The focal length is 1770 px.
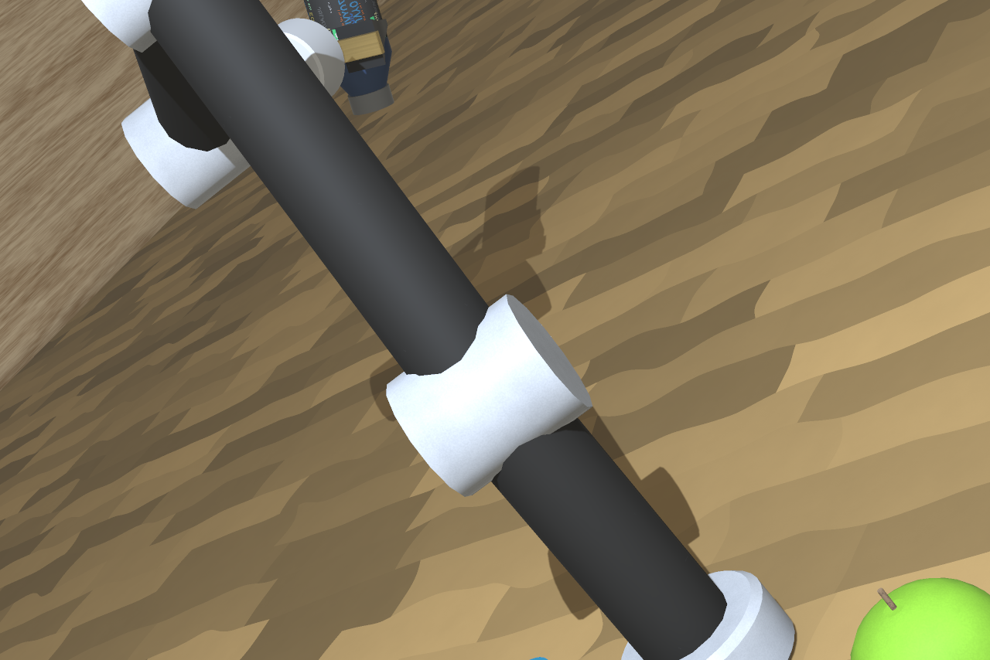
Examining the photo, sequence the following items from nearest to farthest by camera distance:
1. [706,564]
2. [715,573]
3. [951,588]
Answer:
[951,588] → [715,573] → [706,564]

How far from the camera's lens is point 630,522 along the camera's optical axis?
2.692ft

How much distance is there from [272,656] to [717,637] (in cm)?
55.9

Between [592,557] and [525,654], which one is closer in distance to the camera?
[592,557]

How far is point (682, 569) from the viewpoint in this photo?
83.3 cm

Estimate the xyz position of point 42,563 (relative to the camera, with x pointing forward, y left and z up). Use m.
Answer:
(2.065, 0.528, -0.273)

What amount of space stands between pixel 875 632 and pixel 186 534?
3.762 feet

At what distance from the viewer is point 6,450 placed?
2906 mm

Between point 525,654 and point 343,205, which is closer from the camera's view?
point 343,205

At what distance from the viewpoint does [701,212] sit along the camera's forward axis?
148.1cm

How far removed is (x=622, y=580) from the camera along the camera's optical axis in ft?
2.701

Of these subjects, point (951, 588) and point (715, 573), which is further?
point (715, 573)

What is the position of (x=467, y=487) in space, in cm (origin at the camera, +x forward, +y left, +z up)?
(80.6, 1.3, -7.2)

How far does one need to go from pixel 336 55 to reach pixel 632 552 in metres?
0.439

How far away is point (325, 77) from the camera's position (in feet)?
3.607

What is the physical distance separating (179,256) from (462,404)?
269.1 cm

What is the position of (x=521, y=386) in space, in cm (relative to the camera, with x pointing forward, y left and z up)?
(78.4, -1.2, -2.5)

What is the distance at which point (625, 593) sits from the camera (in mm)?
826

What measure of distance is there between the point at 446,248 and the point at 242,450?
0.329 m

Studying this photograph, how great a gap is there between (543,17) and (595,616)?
75.65 inches

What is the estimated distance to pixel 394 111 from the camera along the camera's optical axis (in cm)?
306.5

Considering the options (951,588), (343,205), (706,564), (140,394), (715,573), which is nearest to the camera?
(951,588)

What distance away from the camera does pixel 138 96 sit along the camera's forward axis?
4054mm
